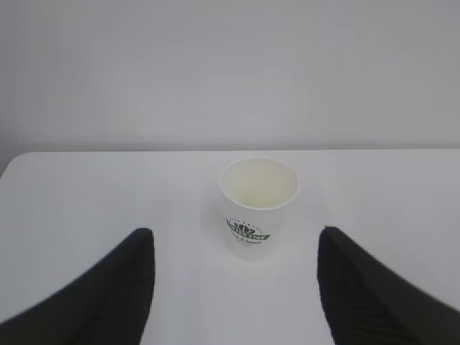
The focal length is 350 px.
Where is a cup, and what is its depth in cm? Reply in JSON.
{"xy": [257, 186], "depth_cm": 44.8}
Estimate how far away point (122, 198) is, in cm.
51.9
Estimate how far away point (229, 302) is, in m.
0.414
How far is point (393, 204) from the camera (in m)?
0.536
